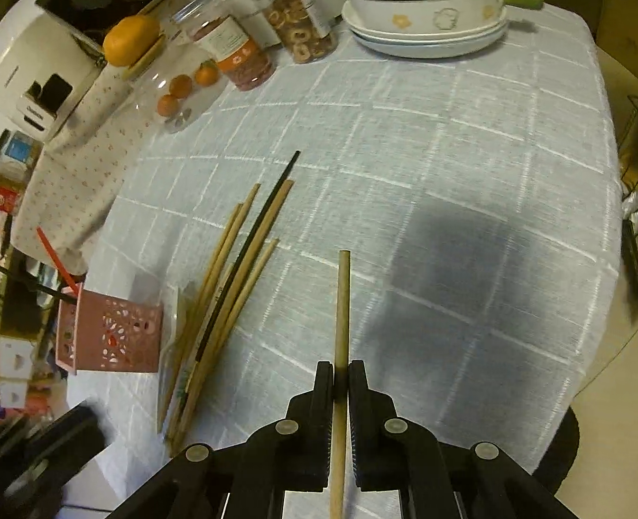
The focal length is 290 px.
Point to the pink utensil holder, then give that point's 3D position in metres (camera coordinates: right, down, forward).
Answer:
[113, 329], at (-0.188, 0.056, 0.211)

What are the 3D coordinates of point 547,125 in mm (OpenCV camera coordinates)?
(176, -116, 162)

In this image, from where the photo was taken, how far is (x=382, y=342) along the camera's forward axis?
0.174m

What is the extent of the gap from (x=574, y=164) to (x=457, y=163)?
0.317 ft

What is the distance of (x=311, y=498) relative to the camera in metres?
0.158

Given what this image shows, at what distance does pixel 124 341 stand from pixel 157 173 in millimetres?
239

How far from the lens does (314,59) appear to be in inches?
11.32

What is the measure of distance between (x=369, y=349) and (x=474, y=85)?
0.237 meters

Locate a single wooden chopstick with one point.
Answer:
(343,313)

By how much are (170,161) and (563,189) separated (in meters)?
0.425

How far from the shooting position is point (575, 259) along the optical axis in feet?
0.441

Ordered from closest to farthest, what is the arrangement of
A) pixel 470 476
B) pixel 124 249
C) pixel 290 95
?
pixel 470 476, pixel 290 95, pixel 124 249

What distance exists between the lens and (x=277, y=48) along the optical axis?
33.3cm

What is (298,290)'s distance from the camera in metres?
0.209

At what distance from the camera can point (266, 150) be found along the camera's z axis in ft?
0.870

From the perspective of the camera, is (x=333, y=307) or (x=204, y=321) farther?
(x=204, y=321)

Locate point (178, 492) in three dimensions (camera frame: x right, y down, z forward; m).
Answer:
(-0.035, 0.052, 0.046)

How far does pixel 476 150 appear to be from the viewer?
18.3 cm

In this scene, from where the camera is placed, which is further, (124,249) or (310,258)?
(124,249)
